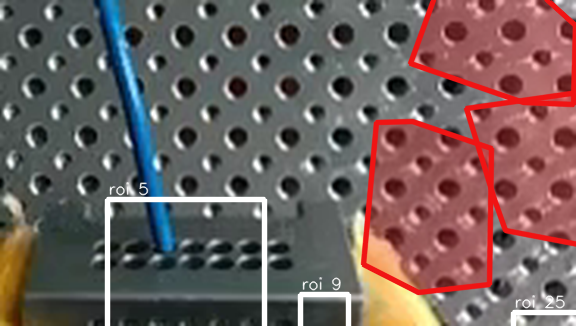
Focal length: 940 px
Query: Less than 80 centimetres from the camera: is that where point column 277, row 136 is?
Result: Yes.
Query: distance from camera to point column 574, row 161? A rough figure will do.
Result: Looks like 37 centimetres.
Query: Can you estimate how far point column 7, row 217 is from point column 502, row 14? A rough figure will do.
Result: Approximately 21 centimetres.
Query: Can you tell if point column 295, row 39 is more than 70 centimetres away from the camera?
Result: No.
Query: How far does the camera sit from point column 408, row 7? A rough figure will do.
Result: About 35 centimetres from the camera.
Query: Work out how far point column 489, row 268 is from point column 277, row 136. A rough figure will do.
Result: Just about 10 centimetres.
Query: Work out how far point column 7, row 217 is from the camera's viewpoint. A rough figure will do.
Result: Depth: 38 centimetres.
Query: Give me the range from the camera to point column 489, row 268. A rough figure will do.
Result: About 38 centimetres.
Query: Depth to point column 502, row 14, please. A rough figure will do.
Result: Around 35 centimetres.
